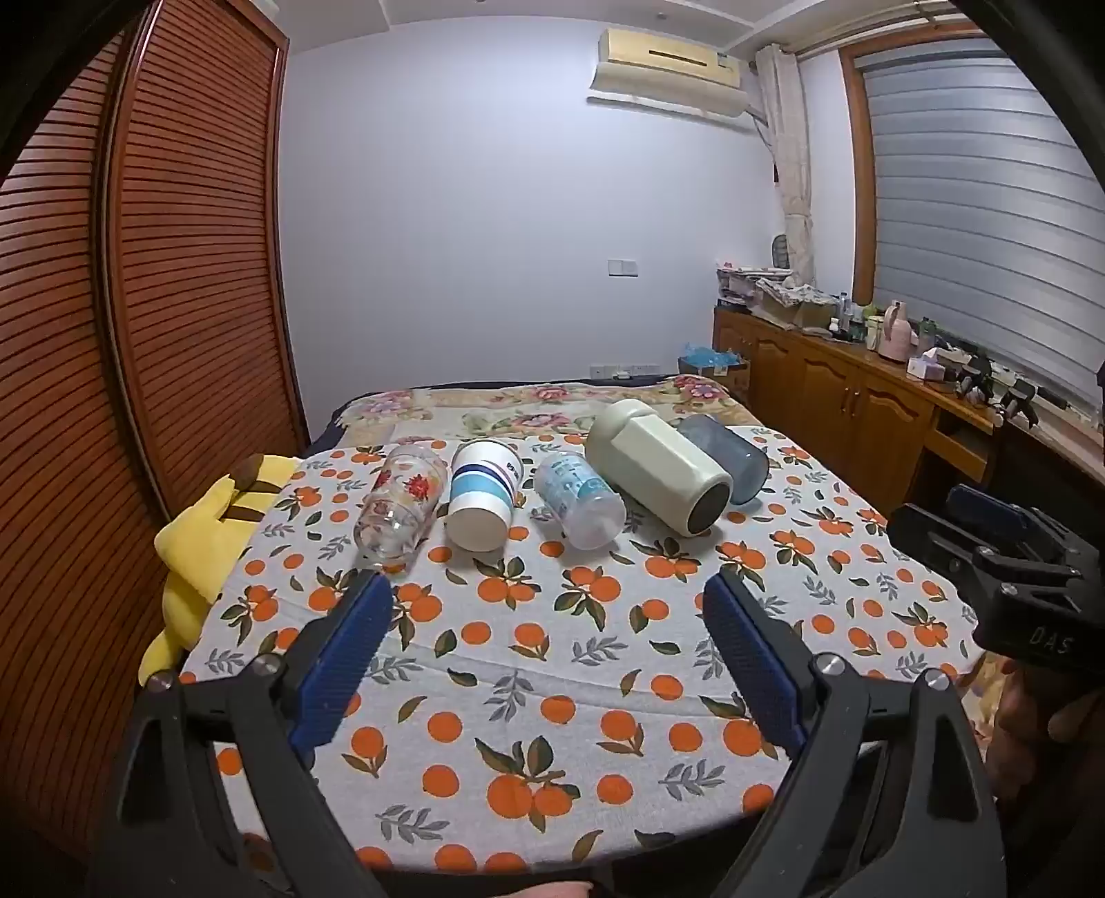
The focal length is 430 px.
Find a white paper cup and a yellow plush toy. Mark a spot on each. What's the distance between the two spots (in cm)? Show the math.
White paper cup: pixel (485, 465), depth ~ 36.5 cm
Yellow plush toy: pixel (201, 543), depth ~ 42.1 cm
Gap across the image ~ 43.0 cm
Depth gap = 42.1 - 36.5 = 5.6 cm
Straight-line distance = sqrt(gap across the image**2 + depth gap**2) = sqrt(43.0**2 + 5.6**2) = 43.4 cm
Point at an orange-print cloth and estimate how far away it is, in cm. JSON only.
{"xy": [546, 706], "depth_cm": 22.4}
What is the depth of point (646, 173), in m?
1.93
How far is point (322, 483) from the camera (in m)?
0.44
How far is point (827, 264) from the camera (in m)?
1.77
